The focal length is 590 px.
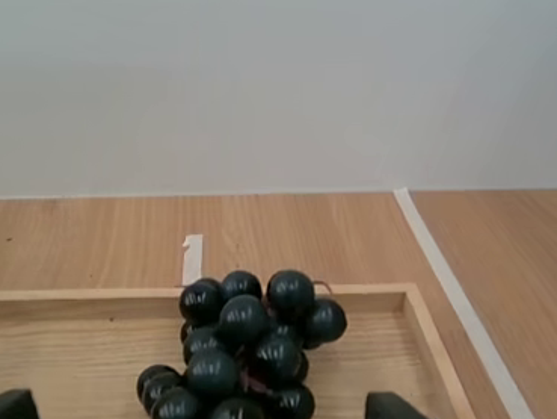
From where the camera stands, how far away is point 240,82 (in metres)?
0.42

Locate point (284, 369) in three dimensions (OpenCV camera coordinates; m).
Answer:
(0.002, 0.066, 0.236)

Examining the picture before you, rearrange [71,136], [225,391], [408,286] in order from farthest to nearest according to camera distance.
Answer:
1. [71,136]
2. [408,286]
3. [225,391]

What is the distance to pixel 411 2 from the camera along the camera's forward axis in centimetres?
40.4

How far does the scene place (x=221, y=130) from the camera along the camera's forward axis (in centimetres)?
43.8

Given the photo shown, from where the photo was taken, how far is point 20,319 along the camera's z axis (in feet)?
1.03

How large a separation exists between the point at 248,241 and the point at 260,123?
0.09 meters

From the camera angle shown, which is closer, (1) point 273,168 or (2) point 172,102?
(2) point 172,102

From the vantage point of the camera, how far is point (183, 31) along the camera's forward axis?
0.40 m

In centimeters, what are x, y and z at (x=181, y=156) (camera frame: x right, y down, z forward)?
(-7.3, -3.9, 44.5)

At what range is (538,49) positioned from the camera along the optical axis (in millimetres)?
428

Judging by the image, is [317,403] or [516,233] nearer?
[317,403]

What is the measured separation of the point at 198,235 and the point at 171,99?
0.10 m

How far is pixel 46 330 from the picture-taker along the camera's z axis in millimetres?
310

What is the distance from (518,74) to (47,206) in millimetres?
362

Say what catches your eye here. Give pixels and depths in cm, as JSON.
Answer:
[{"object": "grapes", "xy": [233, 401], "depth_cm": 20.6}]

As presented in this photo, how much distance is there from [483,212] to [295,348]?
10.24 inches

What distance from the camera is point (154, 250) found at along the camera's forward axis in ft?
1.29
